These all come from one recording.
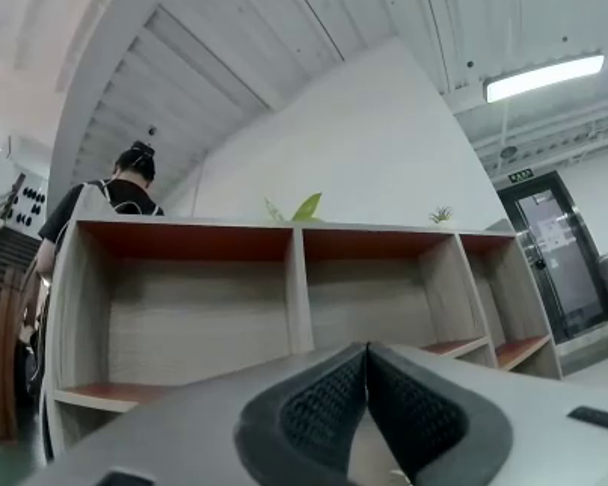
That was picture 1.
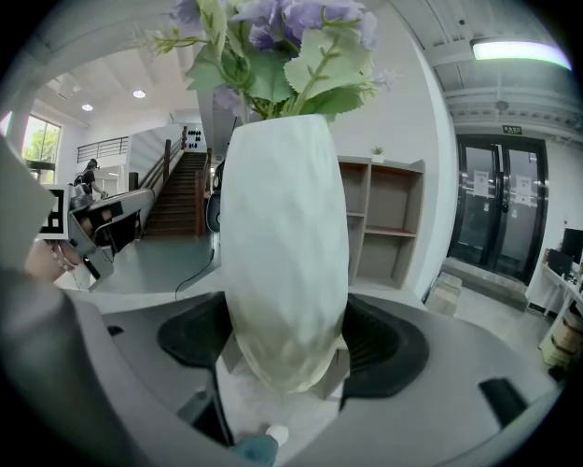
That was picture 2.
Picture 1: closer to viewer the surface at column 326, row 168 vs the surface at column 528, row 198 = the surface at column 326, row 168
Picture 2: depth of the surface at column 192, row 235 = 251 cm
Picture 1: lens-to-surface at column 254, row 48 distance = 131 cm
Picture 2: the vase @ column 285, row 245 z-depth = 6 cm
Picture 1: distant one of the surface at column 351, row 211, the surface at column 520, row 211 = the surface at column 520, row 211
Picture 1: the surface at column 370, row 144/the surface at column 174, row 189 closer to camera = the surface at column 370, row 144
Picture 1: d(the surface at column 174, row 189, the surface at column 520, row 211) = 447 cm
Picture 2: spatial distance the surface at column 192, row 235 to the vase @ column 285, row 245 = 316 cm
